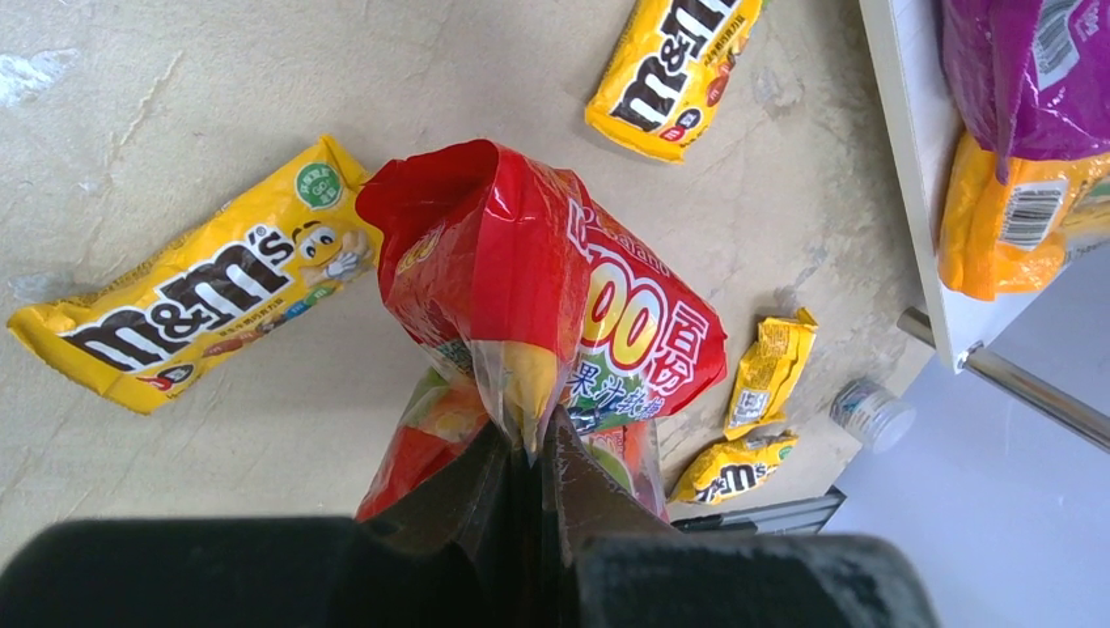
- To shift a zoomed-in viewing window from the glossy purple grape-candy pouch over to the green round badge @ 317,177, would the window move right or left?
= left
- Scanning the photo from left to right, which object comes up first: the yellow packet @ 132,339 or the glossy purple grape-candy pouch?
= the yellow packet
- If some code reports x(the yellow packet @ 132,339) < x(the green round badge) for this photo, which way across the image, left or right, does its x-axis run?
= right
